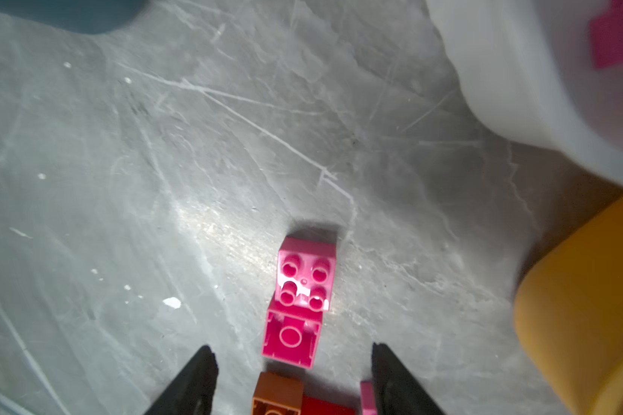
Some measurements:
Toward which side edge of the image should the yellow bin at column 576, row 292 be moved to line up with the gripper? left
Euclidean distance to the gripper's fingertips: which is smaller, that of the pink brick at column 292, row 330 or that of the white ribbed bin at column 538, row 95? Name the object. pink brick
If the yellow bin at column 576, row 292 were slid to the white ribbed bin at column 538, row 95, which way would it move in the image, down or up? up
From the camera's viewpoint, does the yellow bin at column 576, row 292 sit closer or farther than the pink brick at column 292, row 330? closer
